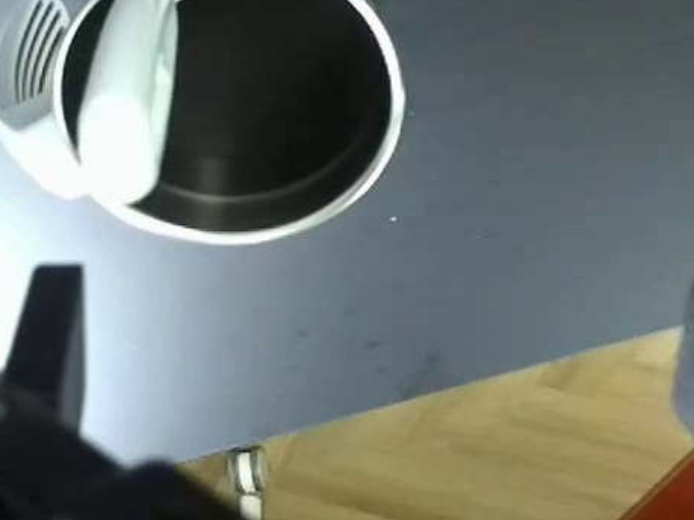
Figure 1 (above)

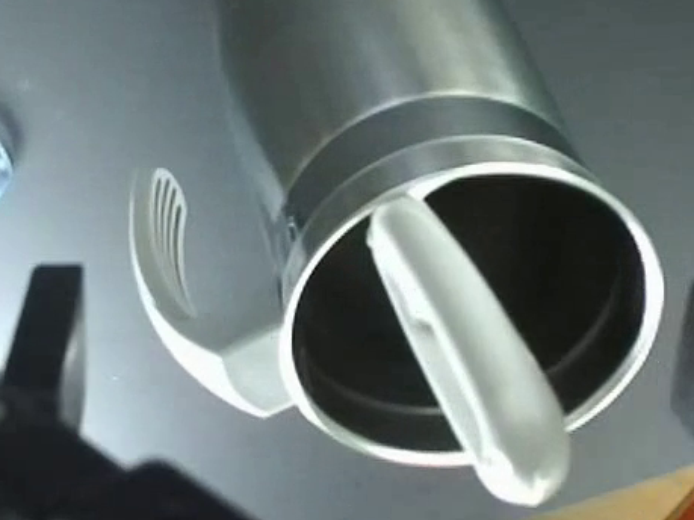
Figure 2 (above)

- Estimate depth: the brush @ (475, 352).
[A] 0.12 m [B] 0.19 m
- B
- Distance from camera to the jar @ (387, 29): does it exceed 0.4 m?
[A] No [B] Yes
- A
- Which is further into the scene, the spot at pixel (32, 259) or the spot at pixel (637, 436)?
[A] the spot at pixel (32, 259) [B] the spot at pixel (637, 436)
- B
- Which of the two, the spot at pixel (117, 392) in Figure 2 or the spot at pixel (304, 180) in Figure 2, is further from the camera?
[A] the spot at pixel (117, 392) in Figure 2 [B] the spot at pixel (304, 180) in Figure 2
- A
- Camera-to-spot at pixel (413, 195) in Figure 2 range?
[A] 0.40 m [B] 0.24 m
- B
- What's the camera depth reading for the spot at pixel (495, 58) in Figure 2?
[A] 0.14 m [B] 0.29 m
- B
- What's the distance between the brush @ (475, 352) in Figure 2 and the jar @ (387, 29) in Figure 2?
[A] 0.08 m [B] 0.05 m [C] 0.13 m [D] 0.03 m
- C
